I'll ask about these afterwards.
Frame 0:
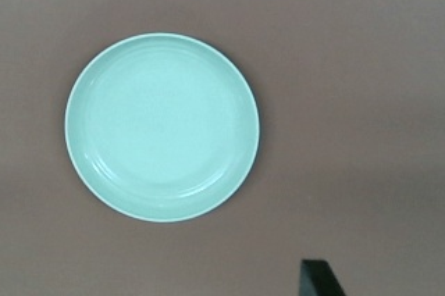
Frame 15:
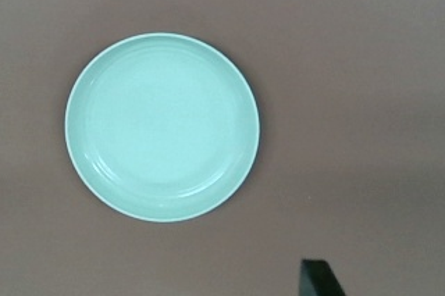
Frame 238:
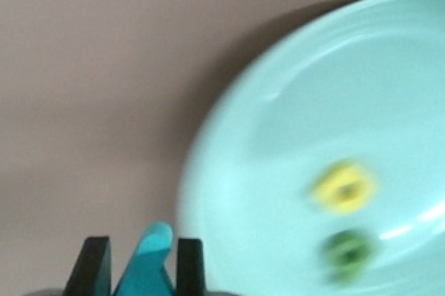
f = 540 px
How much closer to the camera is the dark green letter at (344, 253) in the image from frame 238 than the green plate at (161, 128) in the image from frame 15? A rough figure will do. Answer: 281 mm
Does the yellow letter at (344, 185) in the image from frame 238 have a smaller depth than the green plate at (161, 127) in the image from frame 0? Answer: yes
